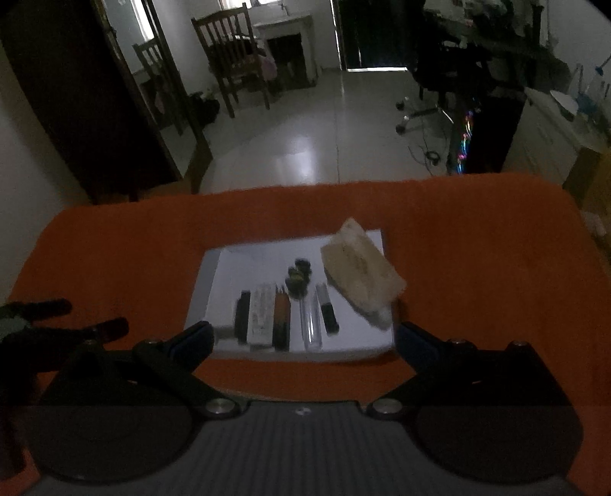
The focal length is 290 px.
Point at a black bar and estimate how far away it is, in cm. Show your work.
Pixel: (241, 316)
Opposite edges: (239, 344), (243, 290)
Apparent size = sqrt((243 - 239)^2 + (344 - 290)^2) = 54 px
Real size ≈ 9.9 cm
Depth = focal length * real size / apparent size = 290 * 9.9 / 54 = 53.2 cm
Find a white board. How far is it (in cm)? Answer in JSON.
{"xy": [244, 263], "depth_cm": 58.6}
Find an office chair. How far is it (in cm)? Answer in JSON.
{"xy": [431, 76], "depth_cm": 114.2}
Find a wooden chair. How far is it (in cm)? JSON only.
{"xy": [233, 57], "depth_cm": 171.7}
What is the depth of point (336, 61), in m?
2.40
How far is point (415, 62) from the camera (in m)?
1.16
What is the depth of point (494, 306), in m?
0.44
